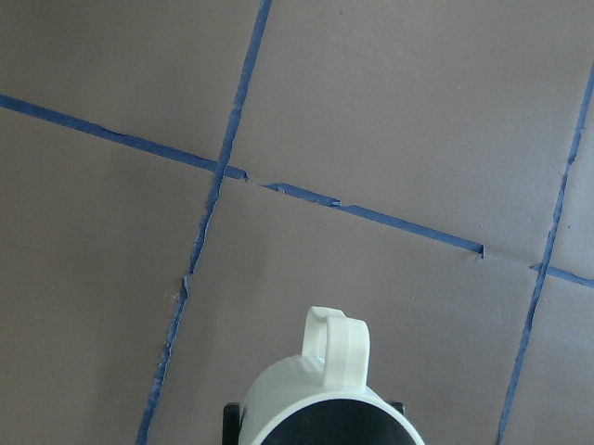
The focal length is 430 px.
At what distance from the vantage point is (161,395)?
0.400 metres

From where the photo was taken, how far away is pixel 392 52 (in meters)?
0.449

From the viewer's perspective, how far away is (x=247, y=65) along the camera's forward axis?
41.0 centimetres

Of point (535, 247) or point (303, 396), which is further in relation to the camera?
point (535, 247)

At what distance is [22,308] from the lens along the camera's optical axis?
14.41 inches

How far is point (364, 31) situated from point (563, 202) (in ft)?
1.028

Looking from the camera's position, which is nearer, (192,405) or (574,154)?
(192,405)

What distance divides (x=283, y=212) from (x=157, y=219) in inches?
4.66

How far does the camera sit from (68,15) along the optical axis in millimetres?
367

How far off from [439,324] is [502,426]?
0.511ft

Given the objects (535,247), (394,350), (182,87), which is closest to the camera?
(182,87)

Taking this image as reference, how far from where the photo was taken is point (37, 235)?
0.367 meters

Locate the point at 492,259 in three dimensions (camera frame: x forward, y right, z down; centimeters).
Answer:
(49.2, 22.2, 3.9)

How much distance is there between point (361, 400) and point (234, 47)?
0.332m

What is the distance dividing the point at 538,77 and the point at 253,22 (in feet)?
1.099

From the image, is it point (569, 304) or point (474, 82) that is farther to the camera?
point (569, 304)

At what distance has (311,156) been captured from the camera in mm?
430

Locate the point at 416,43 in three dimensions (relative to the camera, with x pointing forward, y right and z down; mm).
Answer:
(456, 126, -193)

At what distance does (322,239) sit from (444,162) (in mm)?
162

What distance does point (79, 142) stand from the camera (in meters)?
0.373

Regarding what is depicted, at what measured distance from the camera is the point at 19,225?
36.3 cm

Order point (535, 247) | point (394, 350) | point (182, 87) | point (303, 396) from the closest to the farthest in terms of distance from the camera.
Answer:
point (303, 396)
point (182, 87)
point (394, 350)
point (535, 247)

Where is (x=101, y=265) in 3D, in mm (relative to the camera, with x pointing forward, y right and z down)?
(382, -173, 36)
